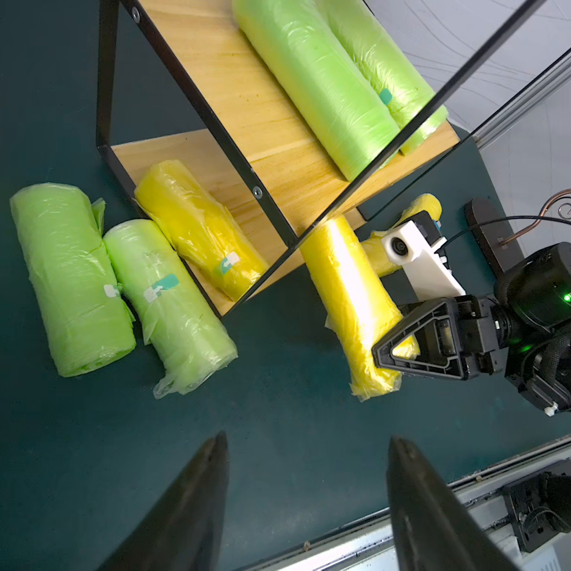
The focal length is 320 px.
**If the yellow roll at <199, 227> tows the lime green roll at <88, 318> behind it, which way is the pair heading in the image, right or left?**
right

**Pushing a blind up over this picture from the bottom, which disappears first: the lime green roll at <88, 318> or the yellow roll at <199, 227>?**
the lime green roll

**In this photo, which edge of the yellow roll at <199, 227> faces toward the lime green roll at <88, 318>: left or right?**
left

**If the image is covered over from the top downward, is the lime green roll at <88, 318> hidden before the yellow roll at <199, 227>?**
no

